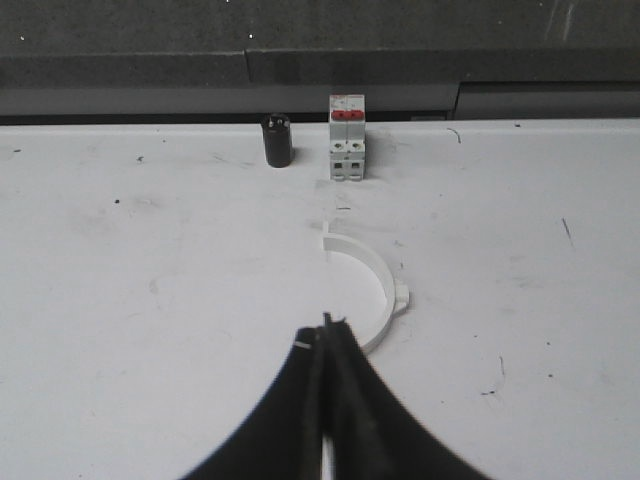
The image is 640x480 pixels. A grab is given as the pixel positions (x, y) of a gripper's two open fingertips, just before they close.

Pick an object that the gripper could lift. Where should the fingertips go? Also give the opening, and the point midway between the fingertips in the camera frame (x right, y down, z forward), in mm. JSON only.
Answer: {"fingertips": [[255, 149], [302, 143]], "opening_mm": 50, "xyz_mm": [-40, -87, 520]}

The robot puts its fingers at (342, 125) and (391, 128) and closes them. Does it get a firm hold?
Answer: No

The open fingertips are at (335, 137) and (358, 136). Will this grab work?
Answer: No

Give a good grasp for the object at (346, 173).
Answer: [[320, 132], [374, 132]]

